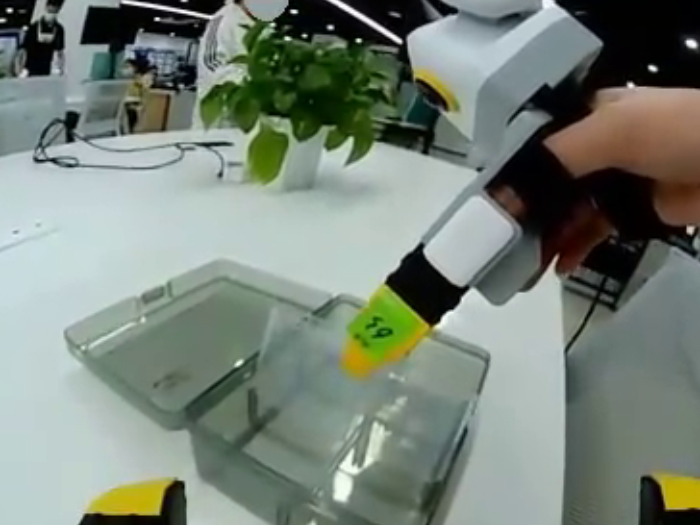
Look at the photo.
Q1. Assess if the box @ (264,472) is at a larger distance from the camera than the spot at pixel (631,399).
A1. no

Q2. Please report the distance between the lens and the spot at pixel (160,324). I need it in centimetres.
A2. 25.2 centimetres

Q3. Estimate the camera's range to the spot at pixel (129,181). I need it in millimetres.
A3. 615 millimetres

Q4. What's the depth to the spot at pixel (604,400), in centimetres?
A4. 26.3 centimetres

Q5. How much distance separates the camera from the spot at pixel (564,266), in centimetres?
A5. 18.0 centimetres

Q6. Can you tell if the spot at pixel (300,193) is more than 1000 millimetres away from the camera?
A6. no

